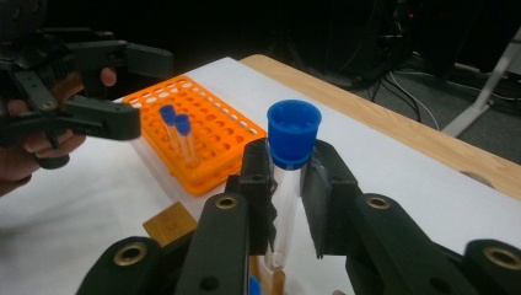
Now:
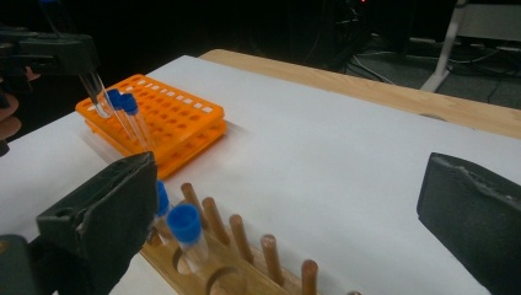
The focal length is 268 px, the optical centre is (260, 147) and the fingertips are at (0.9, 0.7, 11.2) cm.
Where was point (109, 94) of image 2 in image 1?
[164, 111]
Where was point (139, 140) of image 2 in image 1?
[184, 155]
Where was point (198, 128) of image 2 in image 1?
[241, 150]
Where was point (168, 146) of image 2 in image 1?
[212, 166]
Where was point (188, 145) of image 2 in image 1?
[229, 166]
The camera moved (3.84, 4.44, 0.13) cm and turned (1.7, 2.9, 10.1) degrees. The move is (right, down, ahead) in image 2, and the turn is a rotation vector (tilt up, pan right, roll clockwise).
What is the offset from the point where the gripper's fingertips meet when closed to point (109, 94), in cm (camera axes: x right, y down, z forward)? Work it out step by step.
Match in image 1: (164, 111)
Lens distortion: small
With the camera's turn undone = (164, 111) rotated by (-1.7, -2.9, -10.1) degrees = (144, 137)
Disparity in y = 137 - 94 = 43 px
Pixels from centre = 137 - 147 = -10 px
Depth = (focal length * move down - pixels from centre * move ahead) / disparity = (268 * 4.44 - (-10) * 0.13) / 43 = (1189.92 - (-1.3)) / 43 = 1191.22 / 43 = 27.7 cm
Right of the camera = (x - centre x) * depth / focal length = (109 - 260) * 27.7 / 268 = -15.6 cm
Down from the camera = (y - centre y) * depth / focal length = (94 - 147) * 27.7 / 268 = -5.5 cm
Offset = (right, down, depth) - fingertips = (-15.6, -5.5, 27.7) - (0.9, 0.7, 11.2) = (-16.5, -6.2, 16.5) cm
Between the fingers? no
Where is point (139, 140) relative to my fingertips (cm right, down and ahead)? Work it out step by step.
Match in image 1: (184, 155)
Lens distortion: small
With the camera's turn undone = (184, 155) rotated by (-1.7, -2.9, -10.1) degrees = (172, 178)
Disparity in y = 178 - 140 = 38 px
Pixels from centre = 178 - 147 = 31 px
Depth = (focal length * move down - pixels from centre * move ahead) / disparity = (268 * 4.44 - 31 * 0.13) / 38 = (1189.92 - 4.03) / 38 = 1185.89 / 38 = 31.2 cm
Right of the camera = (x - centre x) * depth / focal length = (139 - 260) * 31.2 / 268 = -14.1 cm
Down from the camera = (y - centre y) * depth / focal length = (140 - 147) * 31.2 / 268 = -0.8 cm
Offset = (right, down, depth) - fingertips = (-14.1, -0.8, 31.2) - (0.9, 0.7, 11.2) = (-15.0, -1.5, 20.0) cm
Between the fingers? no
